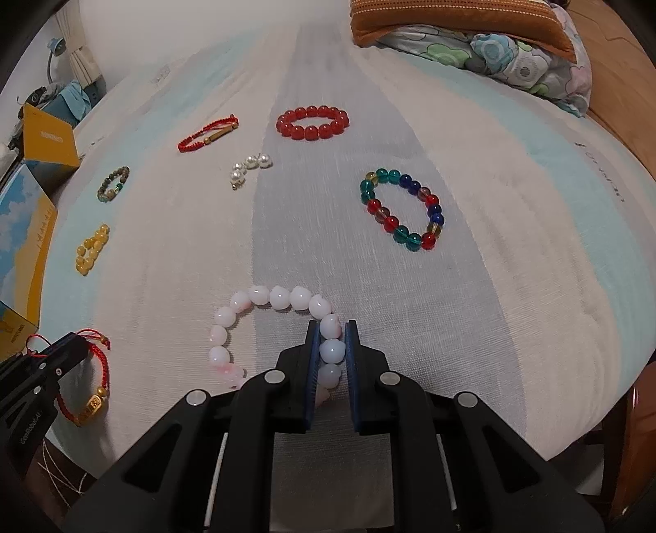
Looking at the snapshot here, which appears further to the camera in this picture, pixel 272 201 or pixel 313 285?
pixel 272 201

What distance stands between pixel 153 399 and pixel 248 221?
0.133 meters

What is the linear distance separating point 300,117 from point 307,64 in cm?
32.9

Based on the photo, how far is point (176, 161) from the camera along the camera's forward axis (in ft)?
0.698

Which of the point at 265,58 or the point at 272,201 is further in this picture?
the point at 265,58

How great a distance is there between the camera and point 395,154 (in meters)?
0.201

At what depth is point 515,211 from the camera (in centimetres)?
16.7

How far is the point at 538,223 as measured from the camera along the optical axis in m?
0.161

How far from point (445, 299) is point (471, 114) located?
29.2 cm

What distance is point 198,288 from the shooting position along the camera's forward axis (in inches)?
5.49

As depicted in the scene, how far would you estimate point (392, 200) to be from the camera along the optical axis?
0.560 feet

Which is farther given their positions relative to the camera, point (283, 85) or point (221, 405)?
point (283, 85)

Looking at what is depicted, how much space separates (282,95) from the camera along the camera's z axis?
294 mm

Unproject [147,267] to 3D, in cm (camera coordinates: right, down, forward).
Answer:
(-13.8, 0.0, 14.8)

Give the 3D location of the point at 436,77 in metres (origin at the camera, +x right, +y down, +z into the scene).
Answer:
(0.206, -0.386, 0.376)

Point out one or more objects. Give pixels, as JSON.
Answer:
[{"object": "pale pink bead bracelet", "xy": [263, 297]}]

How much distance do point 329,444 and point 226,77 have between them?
25.73 inches

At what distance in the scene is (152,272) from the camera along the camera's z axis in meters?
0.146
